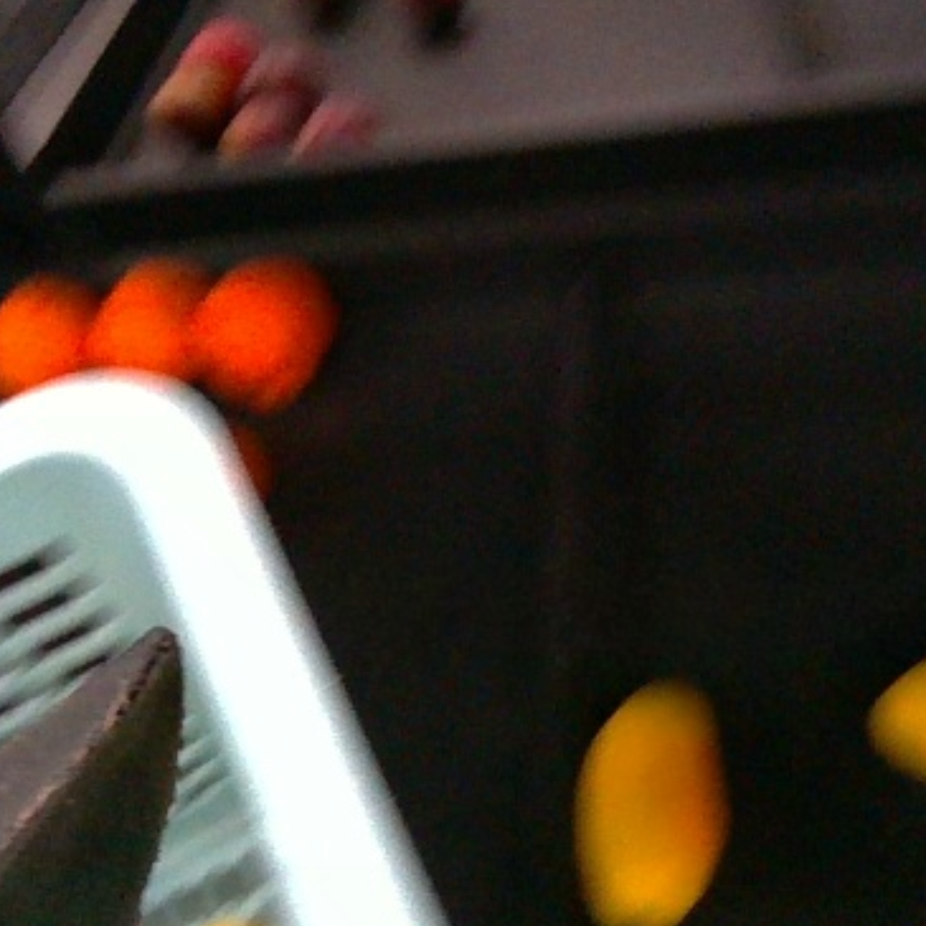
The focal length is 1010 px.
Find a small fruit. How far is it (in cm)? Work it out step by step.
Pixel: (653, 800)
Endpoints: (576, 818), (726, 807)
Apparent size = √((726 - 576)² + (818 - 807)²) = 150 px
Physical size ≈ 7.9 cm
Depth = focal length · physical size / apparent size = 1010 · 7.9 / 150 = 53.2 cm
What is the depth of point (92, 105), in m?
1.076
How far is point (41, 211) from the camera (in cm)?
90.4
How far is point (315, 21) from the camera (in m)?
1.155
